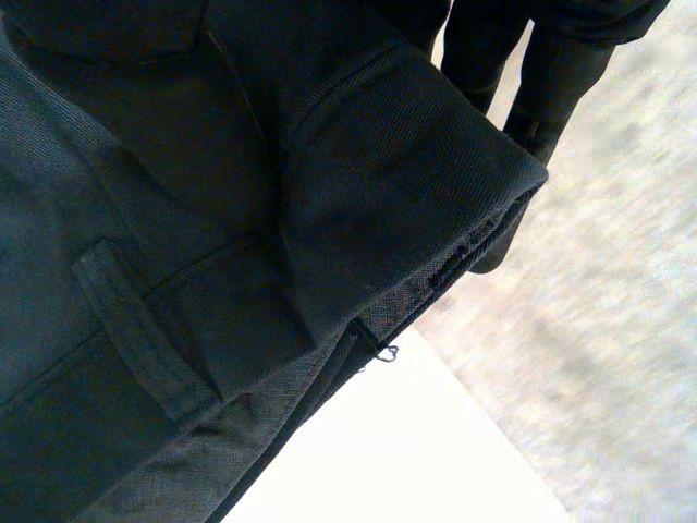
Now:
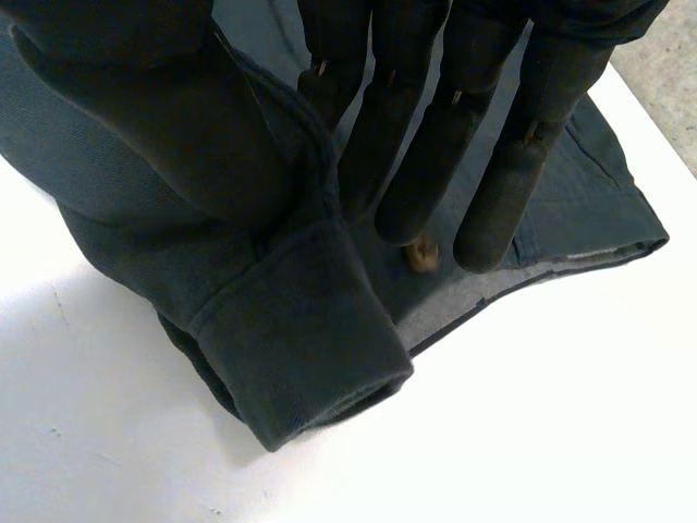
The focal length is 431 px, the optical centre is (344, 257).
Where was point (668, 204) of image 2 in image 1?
[410, 394]
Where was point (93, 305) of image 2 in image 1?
out of view
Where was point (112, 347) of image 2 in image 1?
out of view
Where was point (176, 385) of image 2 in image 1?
out of view
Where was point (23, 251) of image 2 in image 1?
out of view
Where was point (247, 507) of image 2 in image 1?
out of view
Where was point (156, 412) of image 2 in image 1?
out of view
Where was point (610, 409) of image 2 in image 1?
out of view
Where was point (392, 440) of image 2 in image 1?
out of view
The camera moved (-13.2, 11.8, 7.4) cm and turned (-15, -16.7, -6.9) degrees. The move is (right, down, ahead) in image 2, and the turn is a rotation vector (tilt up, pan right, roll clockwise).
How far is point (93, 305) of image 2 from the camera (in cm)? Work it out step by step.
Match in image 1: out of view, so can't triangulate
Depth by eye: about 25.6 cm
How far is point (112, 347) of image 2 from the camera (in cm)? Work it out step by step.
Match in image 1: out of view, so can't triangulate
Depth by eye: about 25.3 cm
